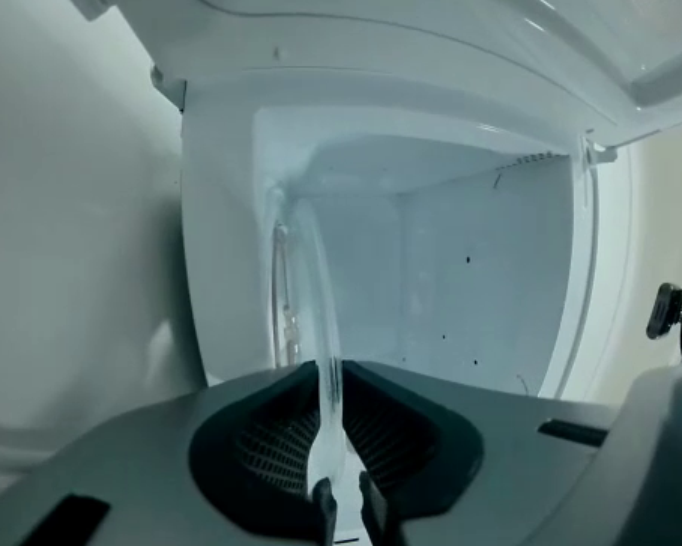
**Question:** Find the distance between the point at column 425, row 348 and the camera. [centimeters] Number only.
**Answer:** 31.7

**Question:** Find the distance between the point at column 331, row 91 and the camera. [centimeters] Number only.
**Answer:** 6.8

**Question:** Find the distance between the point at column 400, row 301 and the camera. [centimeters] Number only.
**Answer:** 35.2

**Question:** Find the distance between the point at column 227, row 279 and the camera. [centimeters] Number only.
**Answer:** 8.0

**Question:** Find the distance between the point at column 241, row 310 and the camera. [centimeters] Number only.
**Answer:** 8.4

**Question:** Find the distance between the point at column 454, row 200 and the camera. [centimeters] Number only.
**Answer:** 23.4

